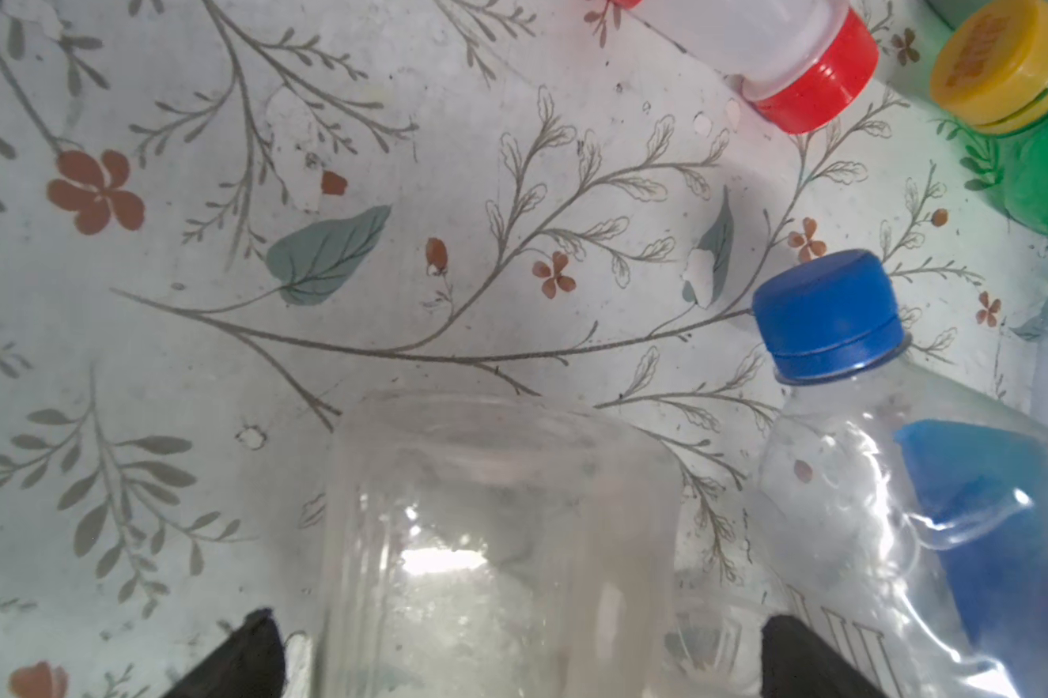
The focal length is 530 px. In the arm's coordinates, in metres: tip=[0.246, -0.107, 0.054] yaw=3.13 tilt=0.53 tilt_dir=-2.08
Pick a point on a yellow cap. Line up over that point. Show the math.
Yellow cap: at (1012, 62)
Going straight down, the gripper lands at: (489, 546)
Offset right in the image ≈ 0.134 m
Offset up in the image ≈ 0.118 m
Image right, in the arm's axes = (cos(yaw), sin(yaw)) = (cos(3.13), sin(3.13)) = (-1.000, 0.012)
Image up, in the arm's axes = (-sin(yaw), cos(yaw)) = (-0.012, -1.000)
Move = offset right × image right + offset up × image up = 0.134 × (-1.000, 0.012) + 0.118 × (-0.012, -1.000) = (-0.135, -0.116) m
New position = tip + move = (0.246, -0.107) + (-0.135, -0.116) = (0.111, -0.223) m
Distance to move = √((-0.135)² + (-0.116)²) = 0.178 m
Lined up before the move (within 0.02 m)? 0.178 ≥ 0.02, so no
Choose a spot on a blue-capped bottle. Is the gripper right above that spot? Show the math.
Blue-capped bottle: at (923, 523)
Going straight down, the gripper lands at: (489, 546)
Offset right in the image ≈ 0.086 m
Offset up in the image ≈ 0.013 m
Image right, in the arm's axes = (cos(yaw), sin(yaw)) = (cos(3.13), sin(3.13)) = (-1.000, 0.012)
Image up, in the arm's axes = (-sin(yaw), cos(yaw)) = (-0.012, -1.000)
Move = offset right × image right + offset up × image up = 0.086 × (-1.000, 0.012) + 0.013 × (-0.012, -1.000) = (-0.086, -0.012) m
New position = tip + move = (0.246, -0.107) + (-0.086, -0.012) = (0.160, -0.119) m
Distance to move = √((-0.086)² + (-0.012)²) = 0.087 m
Lined up (within 0.02 m)? 0.087 ≥ 0.02, so no
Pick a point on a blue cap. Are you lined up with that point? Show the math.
Blue cap: at (828, 310)
Going straight down, the gripper lands at: (489, 546)
Offset right in the image ≈ 0.073 m
Offset up in the image ≈ 0.057 m
Image right, in the arm's axes = (cos(yaw), sin(yaw)) = (cos(3.13), sin(3.13)) = (-1.000, 0.012)
Image up, in the arm's axes = (-sin(yaw), cos(yaw)) = (-0.012, -1.000)
Move = offset right × image right + offset up × image up = 0.073 × (-1.000, 0.012) + 0.057 × (-0.012, -1.000) = (-0.074, -0.056) m
New position = tip + move = (0.246, -0.107) + (-0.074, -0.056) = (0.172, -0.163) m
Distance to move = √((-0.074)² + (-0.056)²) = 0.093 m
Lined up (within 0.02 m)? 0.093 ≥ 0.02, so no
